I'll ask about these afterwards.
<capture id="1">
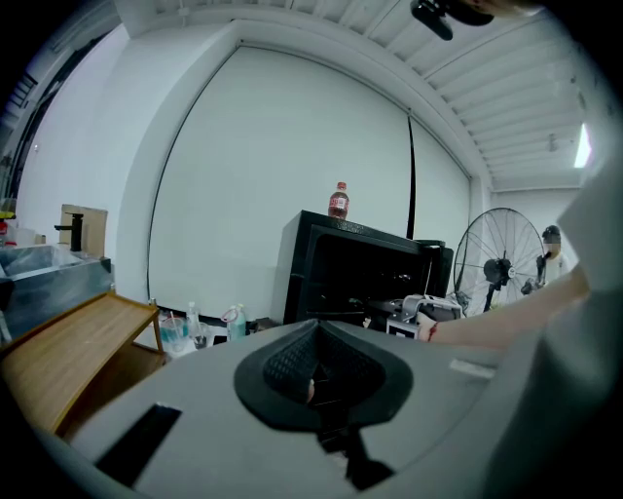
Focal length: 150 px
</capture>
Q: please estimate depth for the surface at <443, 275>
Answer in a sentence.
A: The distance from the camera to the surface at <443, 275> comes out to 0.304 m.
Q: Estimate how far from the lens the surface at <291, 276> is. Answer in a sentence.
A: Seen from the camera, the surface at <291, 276> lies at a depth of 0.243 m.
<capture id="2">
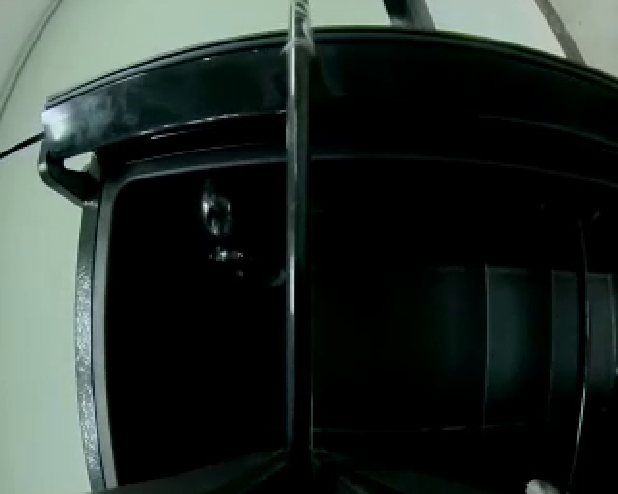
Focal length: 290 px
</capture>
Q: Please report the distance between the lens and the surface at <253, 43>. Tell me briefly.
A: The depth of the surface at <253, 43> is 0.144 m.
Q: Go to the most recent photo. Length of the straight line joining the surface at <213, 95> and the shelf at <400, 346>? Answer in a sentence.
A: Going straight from the surface at <213, 95> to the shelf at <400, 346> covers 0.415 m.
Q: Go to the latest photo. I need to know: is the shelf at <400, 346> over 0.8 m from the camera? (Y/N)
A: N
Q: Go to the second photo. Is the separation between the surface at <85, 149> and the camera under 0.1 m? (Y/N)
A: N
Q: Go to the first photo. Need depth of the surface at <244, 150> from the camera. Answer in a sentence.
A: The surface at <244, 150> lies at roughly 0.672 m from the camera.
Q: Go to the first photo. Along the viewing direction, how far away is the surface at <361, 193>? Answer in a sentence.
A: Relative to the camera, the surface at <361, 193> sits at a depth of 0.913 m.
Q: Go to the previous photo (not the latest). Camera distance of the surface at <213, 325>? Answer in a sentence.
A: In camera coordinates, the surface at <213, 325> has a depth of 0.720 m.
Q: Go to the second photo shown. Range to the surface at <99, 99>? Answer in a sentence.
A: The range from the camera to the surface at <99, 99> is 0.154 m.
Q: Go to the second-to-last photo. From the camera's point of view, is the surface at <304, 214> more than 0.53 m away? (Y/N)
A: N
